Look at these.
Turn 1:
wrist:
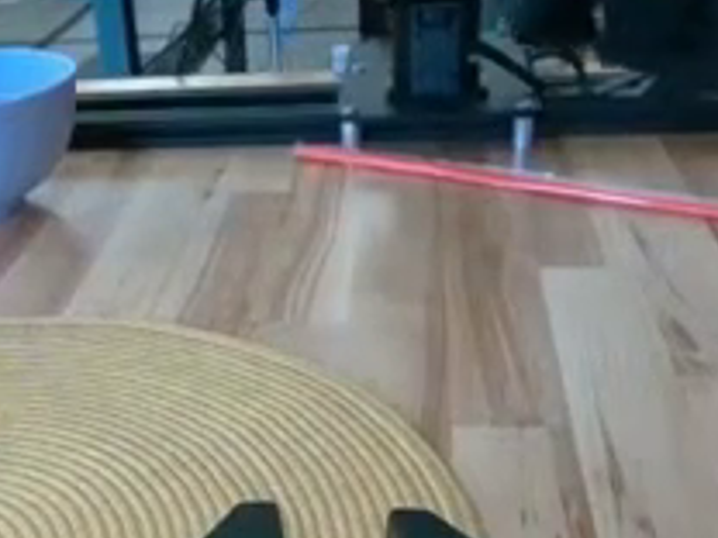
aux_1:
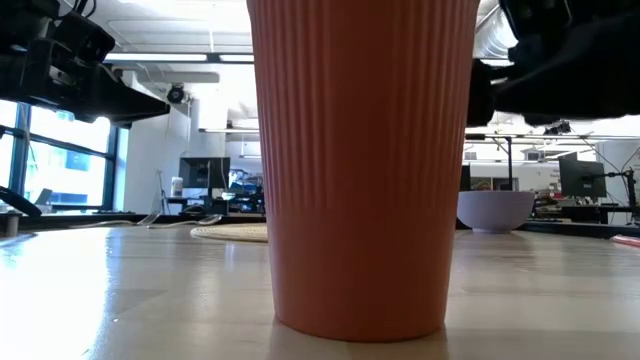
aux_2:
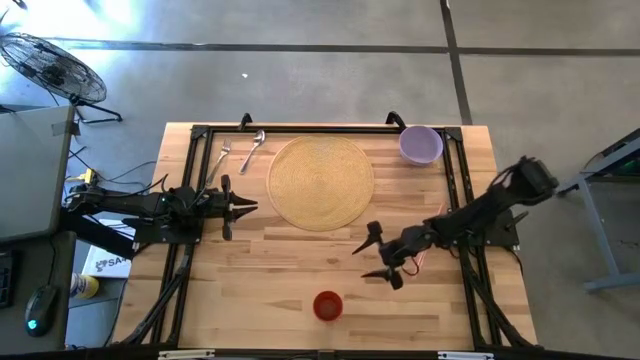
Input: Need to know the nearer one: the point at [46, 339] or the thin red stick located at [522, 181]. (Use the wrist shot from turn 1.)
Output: point at [46, 339]
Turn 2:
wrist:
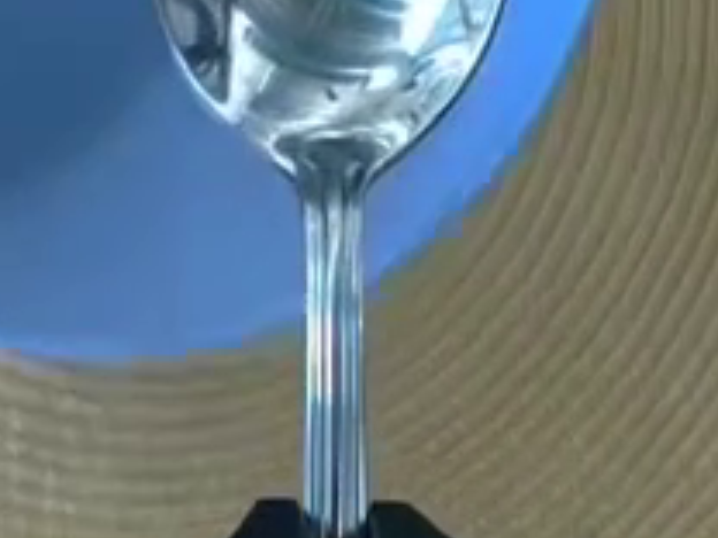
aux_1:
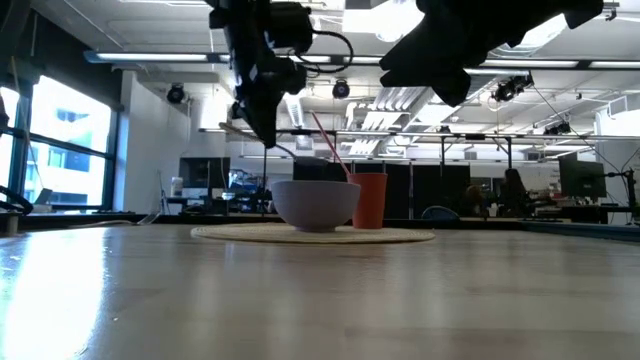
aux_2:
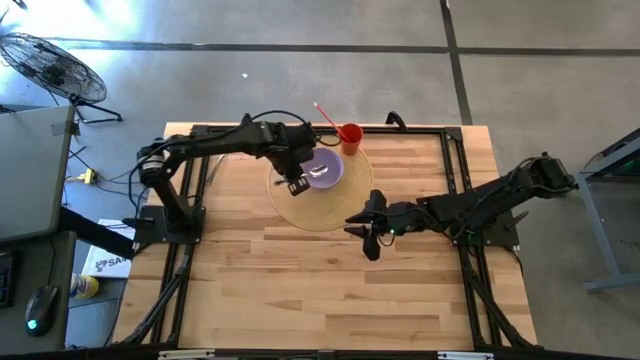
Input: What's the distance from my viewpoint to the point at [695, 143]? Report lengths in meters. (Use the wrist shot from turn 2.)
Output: 0.267
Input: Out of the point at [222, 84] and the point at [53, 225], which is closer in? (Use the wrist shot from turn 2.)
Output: point at [222, 84]
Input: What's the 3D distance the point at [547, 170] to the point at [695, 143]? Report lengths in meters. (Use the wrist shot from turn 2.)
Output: 0.036
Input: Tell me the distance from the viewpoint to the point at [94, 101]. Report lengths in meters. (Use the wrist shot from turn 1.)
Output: 0.840
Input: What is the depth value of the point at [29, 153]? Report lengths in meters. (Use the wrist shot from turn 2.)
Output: 0.202
